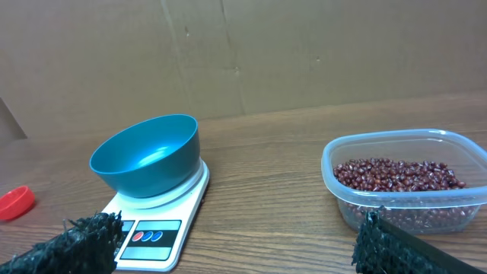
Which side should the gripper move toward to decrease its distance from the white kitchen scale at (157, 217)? left
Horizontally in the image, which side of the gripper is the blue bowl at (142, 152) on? left
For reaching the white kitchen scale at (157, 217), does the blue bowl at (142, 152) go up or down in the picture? down
